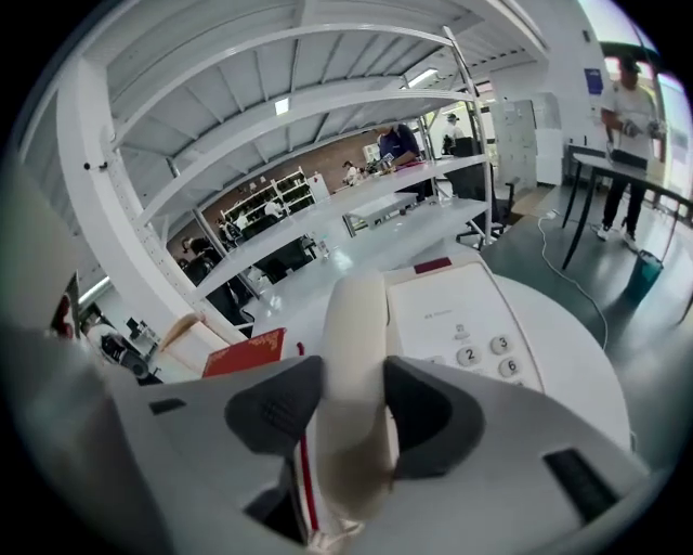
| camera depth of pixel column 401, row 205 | 54.8 in |
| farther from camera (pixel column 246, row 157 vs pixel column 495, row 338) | pixel column 246, row 157 |
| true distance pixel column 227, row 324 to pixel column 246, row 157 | 35.6 in |
